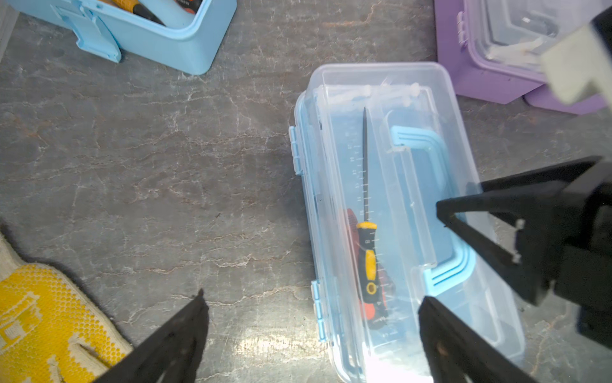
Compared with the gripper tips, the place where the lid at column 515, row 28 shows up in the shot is higher.
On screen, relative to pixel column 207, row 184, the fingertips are lower.
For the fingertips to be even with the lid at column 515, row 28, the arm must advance 11 inches.
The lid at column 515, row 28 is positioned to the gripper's right.
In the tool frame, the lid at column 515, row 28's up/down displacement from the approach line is 5 inches up.
